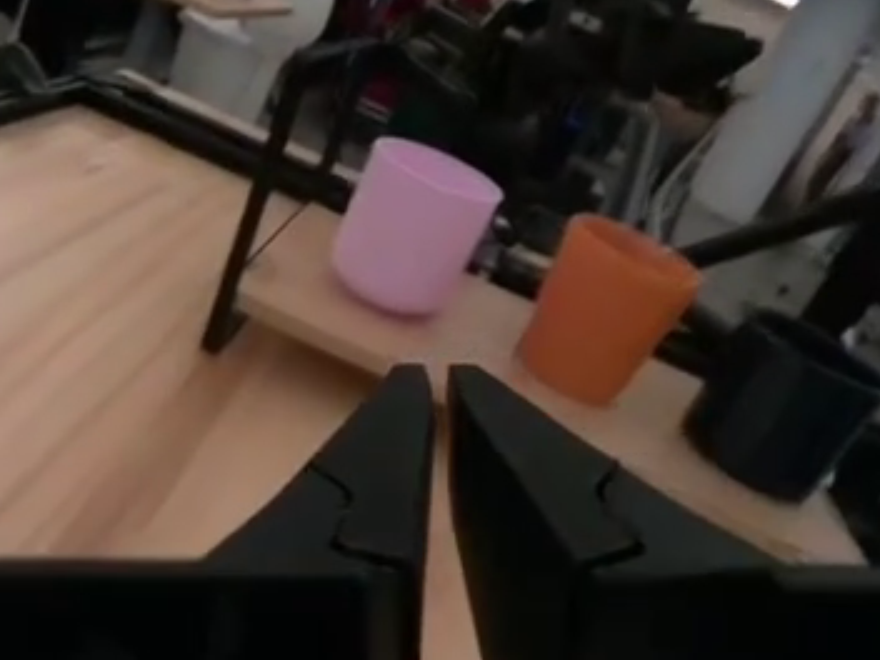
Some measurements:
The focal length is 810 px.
- My fingers vs the orange mug: how far apart, left to right? (Unit: metres) Leave out the unit. Positive means right.
= 0.137
- If I'm looking through this camera, how far away is the orange mug? (Unit: metres) Leave out the unit.
= 0.483
